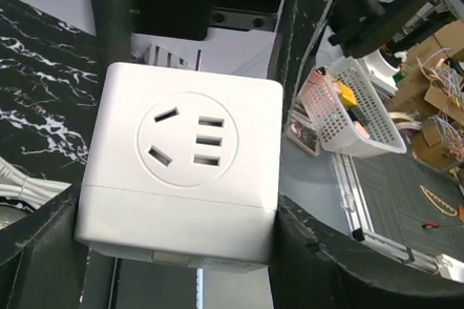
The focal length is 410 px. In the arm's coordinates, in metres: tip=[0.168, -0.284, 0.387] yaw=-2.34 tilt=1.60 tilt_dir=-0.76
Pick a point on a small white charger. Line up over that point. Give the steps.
Small white charger: pixel (183, 173)
Going straight down, the gripper lands at: (177, 194)
Error right in the image ≈ -0.013 m
Error up in the image ≈ -0.013 m (measured parallel to the ground, though from here the point appears above the landing spot)
Image right, in the arm's axes = (cos(yaw), sin(yaw)) = (cos(-2.34), sin(-2.34)) = (-0.696, -0.718)
Image up, in the arm's axes = (-sin(yaw), cos(yaw)) = (0.718, -0.696)
Move = error right × image right + error up × image up = -0.013 × (-0.696, -0.718) + (-0.013) × (0.718, -0.696) = (0.000, 0.018) m
Goal = tip + move = (0.168, -0.284) + (0.000, 0.018) = (0.168, -0.266) m
Length of the move = √(0.000² + 0.018²) = 0.018 m
Already lined up (within 0.02 m)? 0.018 < 0.02, so yes
